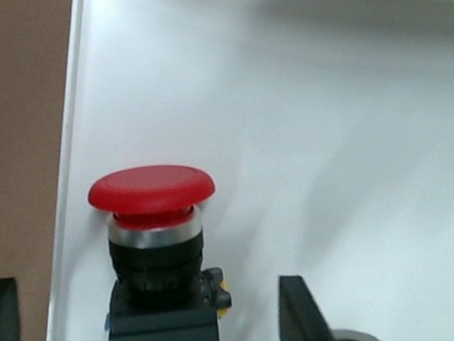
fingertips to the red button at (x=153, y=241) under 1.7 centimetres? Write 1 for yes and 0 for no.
0
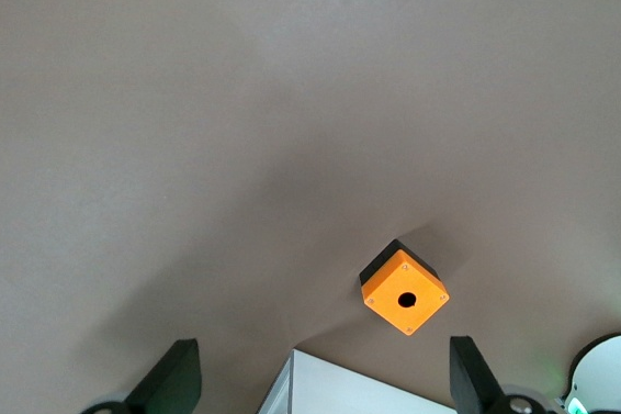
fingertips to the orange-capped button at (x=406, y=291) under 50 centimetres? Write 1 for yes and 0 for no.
1
